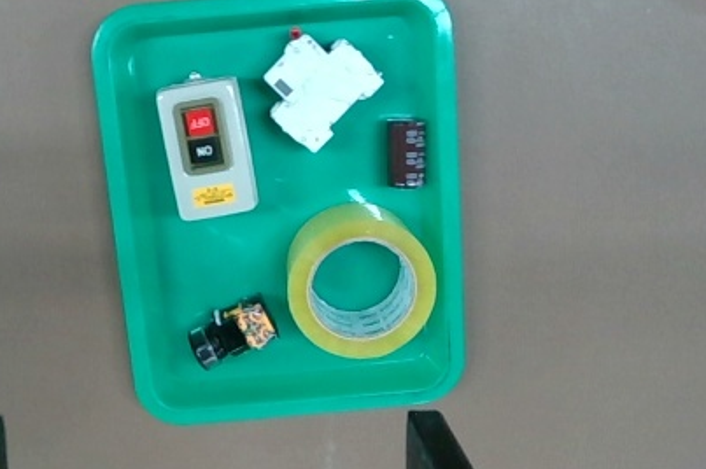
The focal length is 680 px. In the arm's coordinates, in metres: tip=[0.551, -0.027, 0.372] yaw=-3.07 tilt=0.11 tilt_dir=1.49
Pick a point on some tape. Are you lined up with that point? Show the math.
Tape: at (370, 333)
Going straight down, the gripper lands at: (245, 167)
Error right in the image ≈ 0.092 m
Error up in the image ≈ -0.133 m
Image right, in the arm's axes = (cos(yaw), sin(yaw)) = (cos(-3.07), sin(-3.07)) = (-0.997, -0.072)
Image up, in the arm's axes = (-sin(yaw), cos(yaw)) = (0.072, -0.997)
Move = error right × image right + error up × image up = 0.092 × (-0.997, -0.072) + (-0.133) × (0.072, -0.997) = (-0.101, 0.126) m
New position = tip + move = (0.551, -0.027) + (-0.101, 0.126) = (0.450, 0.099) m
Length of the move = √((-0.101)² + 0.126²) = 0.161 m
Lined up (within 0.02 m)? 0.161 ≥ 0.02, so no
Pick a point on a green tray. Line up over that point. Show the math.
Green tray: at (183, 268)
Going straight down, the gripper lands at: (245, 167)
Error right in the image ≈ -0.054 m
Error up in the image ≈ -0.092 m
Image right, in the arm's axes = (cos(yaw), sin(yaw)) = (cos(-3.07), sin(-3.07)) = (-0.997, -0.072)
Image up, in the arm's axes = (-sin(yaw), cos(yaw)) = (0.072, -0.997)
Move = error right × image right + error up × image up = -0.054 × (-0.997, -0.072) + (-0.092) × (0.072, -0.997) = (0.047, 0.096) m
New position = tip + move = (0.551, -0.027) + (0.047, 0.096) = (0.598, 0.069) m
Length of the move = √(0.047² + 0.096²) = 0.107 m
Lined up to begin with (within 0.02 m)? 0.107 ≥ 0.02, so no
